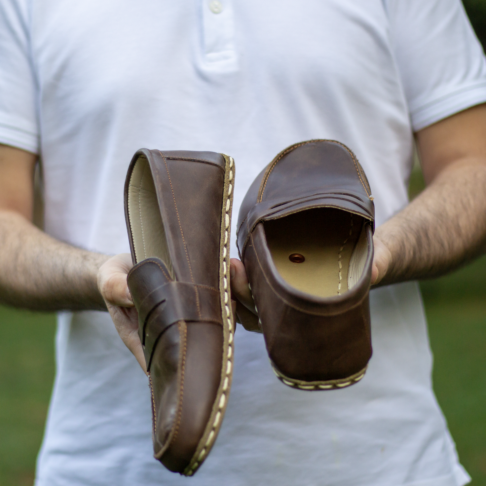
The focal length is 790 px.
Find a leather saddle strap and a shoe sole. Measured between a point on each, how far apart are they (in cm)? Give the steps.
Leather saddle strap: pixel (300, 205), depth ≈ 69.0 cm
Shoe sole: pixel (226, 326), depth ≈ 65.5 cm
Gap in the image plane ≈ 12.0 cm
Depth gap = 69.0 - 65.5 = 3.5 cm
Distance = √(gap in the image plane² + depth gap²) = √(12.0² + 3.5²) = 12.5 cm
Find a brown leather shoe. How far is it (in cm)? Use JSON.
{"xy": [183, 294], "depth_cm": 64.5}
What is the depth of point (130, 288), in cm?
65.9
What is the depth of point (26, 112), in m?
0.834
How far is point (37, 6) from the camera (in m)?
0.815
